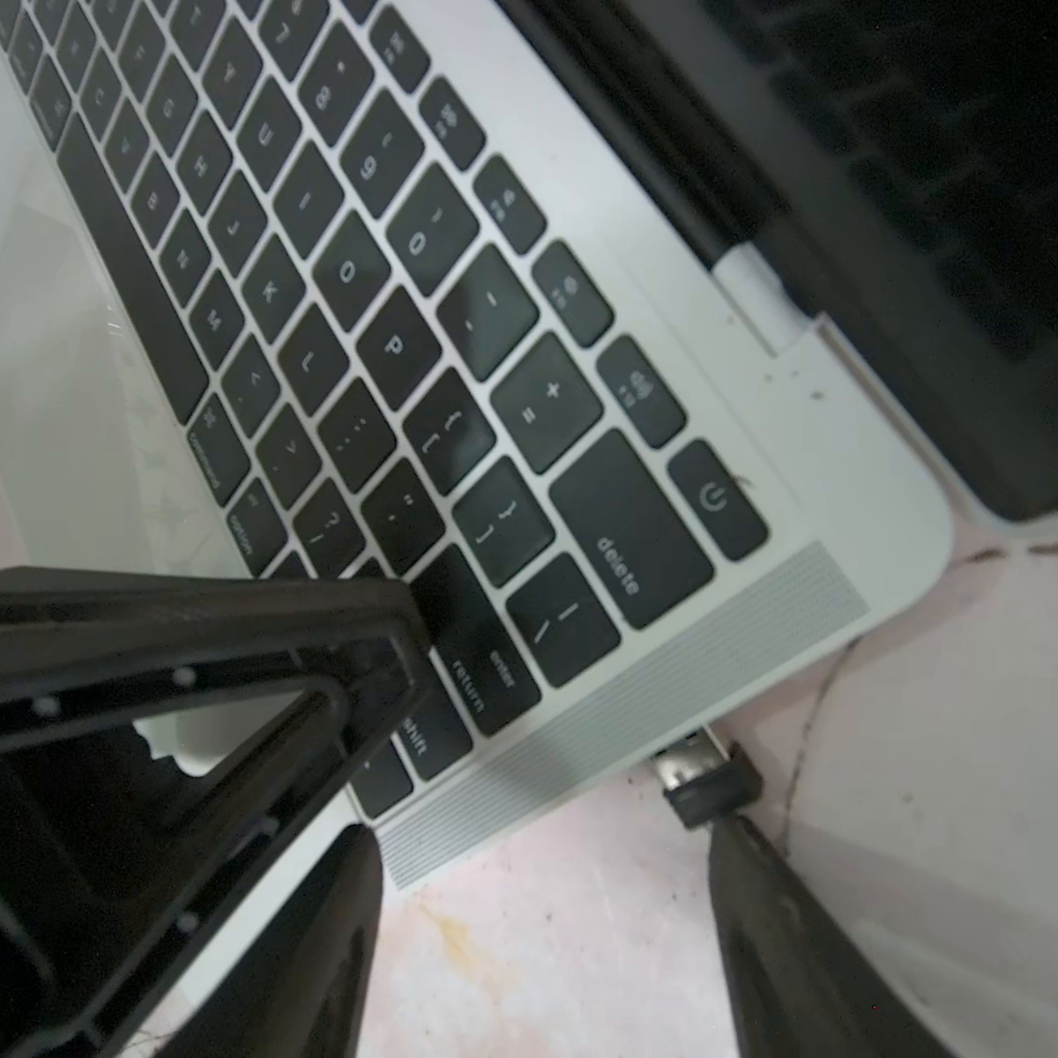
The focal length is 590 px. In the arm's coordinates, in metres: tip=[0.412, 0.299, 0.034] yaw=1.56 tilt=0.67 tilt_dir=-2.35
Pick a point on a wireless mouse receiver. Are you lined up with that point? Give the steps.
Wireless mouse receiver: pixel (709, 774)
Where the gripper would land if it went straight down: (590, 806)
Offset right in the picture ~ 0.023 m
Offset up in the picture ~ 0.013 m
Picture right, in the arm's axes = (cos(yaw), sin(yaw)) = (cos(1.56), sin(1.56)) = (0.011, 1.000)
Picture up, in the arm's axes = (-sin(yaw), cos(yaw)) = (-1.000, 0.011)
Move = offset right * picture right + offset up * picture up = 0.023 * (0.011, 1.000) + 0.013 * (-1.000, 0.011) = (-0.013, 0.023) m
Goal = tip + move = (0.412, 0.299) + (-0.013, 0.023) = (0.399, 0.322) m
Length of the move = sqrt((-0.013)**2 + 0.023**2) = 0.026 m
Lined up (within 0.02 m)? 0.026 >= 0.02, so no
